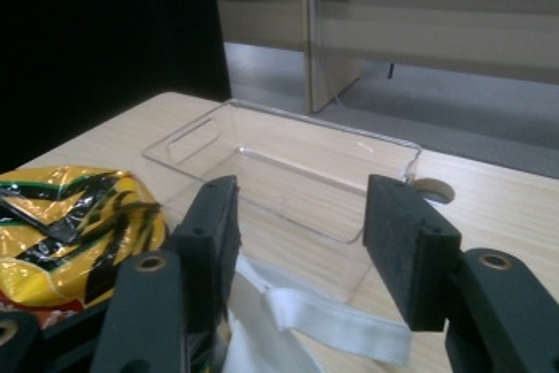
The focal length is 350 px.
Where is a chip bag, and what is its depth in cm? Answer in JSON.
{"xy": [65, 218], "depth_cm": 14.9}
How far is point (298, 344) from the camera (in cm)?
17.6
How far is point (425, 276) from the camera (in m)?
0.073
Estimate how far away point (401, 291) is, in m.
0.079
